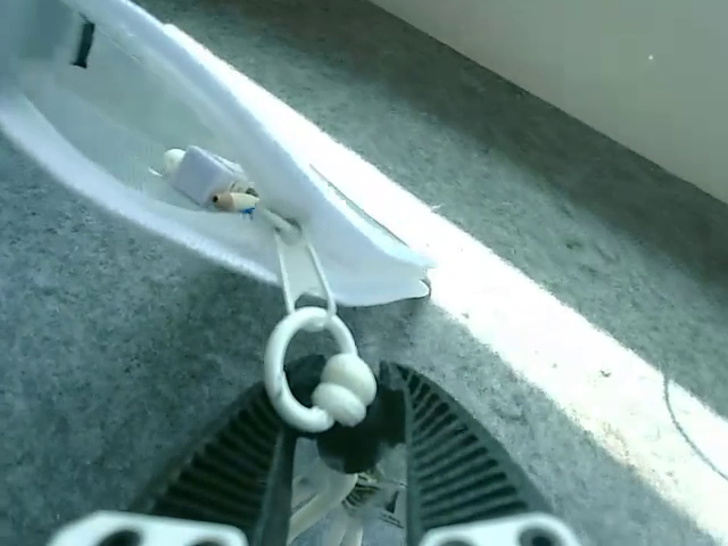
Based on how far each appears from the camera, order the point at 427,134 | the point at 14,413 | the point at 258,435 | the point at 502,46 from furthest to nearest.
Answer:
1. the point at 502,46
2. the point at 427,134
3. the point at 14,413
4. the point at 258,435

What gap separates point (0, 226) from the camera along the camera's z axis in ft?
0.945

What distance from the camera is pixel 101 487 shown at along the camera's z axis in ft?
0.703

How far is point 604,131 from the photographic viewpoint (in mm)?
427

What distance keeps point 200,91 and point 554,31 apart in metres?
0.370

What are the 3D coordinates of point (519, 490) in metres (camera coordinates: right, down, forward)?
(0.023, 0.036, 0.084)

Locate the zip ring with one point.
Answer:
[278,355]

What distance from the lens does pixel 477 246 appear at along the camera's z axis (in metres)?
0.328

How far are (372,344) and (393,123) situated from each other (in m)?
0.199

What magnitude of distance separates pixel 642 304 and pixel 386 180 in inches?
7.16

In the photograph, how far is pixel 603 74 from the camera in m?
0.404

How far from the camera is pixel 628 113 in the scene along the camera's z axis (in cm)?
40.6

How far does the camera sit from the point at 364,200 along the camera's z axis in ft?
1.117

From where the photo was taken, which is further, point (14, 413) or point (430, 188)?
point (430, 188)

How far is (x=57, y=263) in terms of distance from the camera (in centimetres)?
27.8

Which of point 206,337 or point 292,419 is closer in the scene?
point 292,419

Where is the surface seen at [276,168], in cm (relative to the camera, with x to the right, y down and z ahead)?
(-2.7, -2.9, 14.1)

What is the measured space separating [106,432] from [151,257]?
100mm
